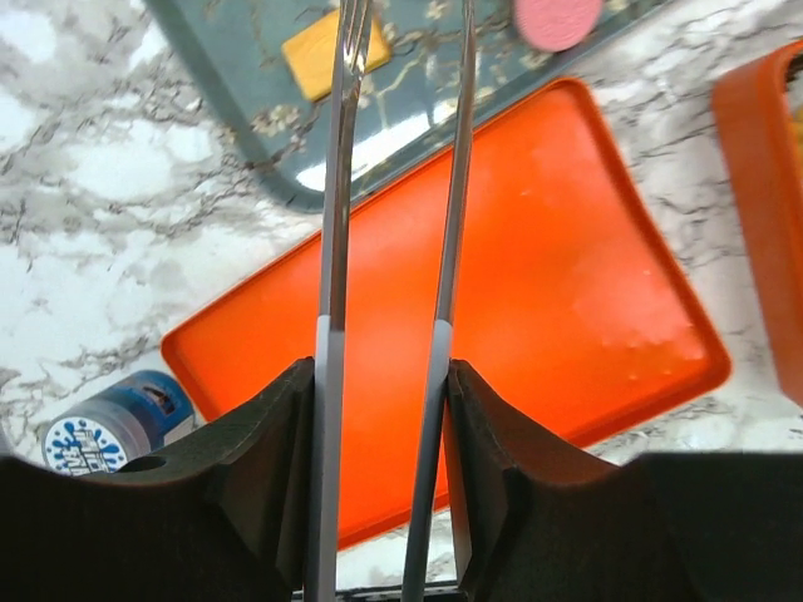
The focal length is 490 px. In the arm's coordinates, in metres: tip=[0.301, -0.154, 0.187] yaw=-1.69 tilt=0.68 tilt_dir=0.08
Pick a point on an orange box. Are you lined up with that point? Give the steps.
Orange box: at (750, 107)
Going straight down, the gripper lands at: (435, 281)
Offset right in the picture ~ 0.151 m
Offset up in the picture ~ 0.094 m
Picture right, in the arm's axes = (cos(yaw), sin(yaw)) = (cos(-1.69), sin(-1.69)) = (-0.119, -0.993)
Picture up, in the arm's axes = (-sin(yaw), cos(yaw)) = (0.993, -0.119)
Move = offset right * picture right + offset up * picture up = 0.151 * (-0.119, -0.993) + 0.094 * (0.993, -0.119) = (0.075, -0.161) m
Target = tip + move = (0.301, -0.154) + (0.075, -0.161) = (0.376, -0.315) m
Length of the move = sqrt(0.075**2 + (-0.161)**2) = 0.178 m
Lined up (within 0.02 m)? 0.178 >= 0.02, so no
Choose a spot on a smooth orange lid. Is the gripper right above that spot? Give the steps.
Smooth orange lid: at (581, 320)
Going straight down, the gripper lands at: (435, 281)
Offset right in the picture ~ 0.091 m
Offset up in the picture ~ -0.021 m
Picture right, in the arm's axes = (cos(yaw), sin(yaw)) = (cos(-1.69), sin(-1.69)) = (-0.119, -0.993)
Picture up, in the arm's axes = (-sin(yaw), cos(yaw)) = (0.993, -0.119)
Move = offset right * picture right + offset up * picture up = 0.091 * (-0.119, -0.993) + (-0.021) * (0.993, -0.119) = (-0.032, -0.088) m
Target = tip + move = (0.301, -0.154) + (-0.032, -0.088) = (0.269, -0.242) m
Length of the move = sqrt((-0.032)**2 + (-0.088)**2) = 0.094 m
Lined up (within 0.02 m)? 0.094 >= 0.02, so no
